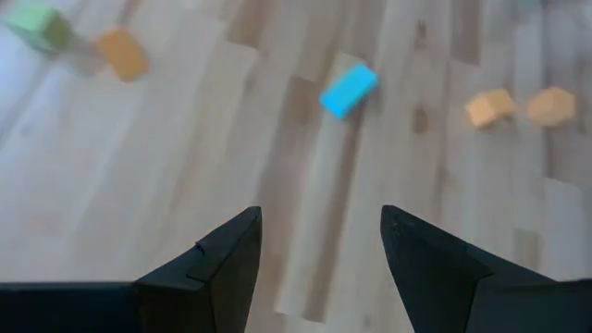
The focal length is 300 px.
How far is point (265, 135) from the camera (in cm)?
29.6
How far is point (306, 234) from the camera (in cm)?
27.6
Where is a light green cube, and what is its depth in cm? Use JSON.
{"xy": [35, 22], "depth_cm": 26.1}
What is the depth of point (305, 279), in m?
0.27
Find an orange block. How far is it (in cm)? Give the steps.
Location: (122, 51)
Opposite edges: (111, 63), (137, 43)
Span in pixels = √((137 − 111)² + (63 − 43)²) = 33 px
Actual span ≈ 3.1 cm
Distance from the camera = focal length × actual span ÷ span in pixels = 300 × 3.1 ÷ 33 = 28.2 cm
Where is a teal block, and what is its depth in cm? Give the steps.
Location: (356, 83)
Opposite edges: (339, 79), (360, 101)
Span in pixels = √((360 − 339)² + (101 − 79)²) = 30 px
Actual span ≈ 3.2 cm
Distance from the camera = focal length × actual span ÷ span in pixels = 300 × 3.2 ÷ 30 = 32.0 cm
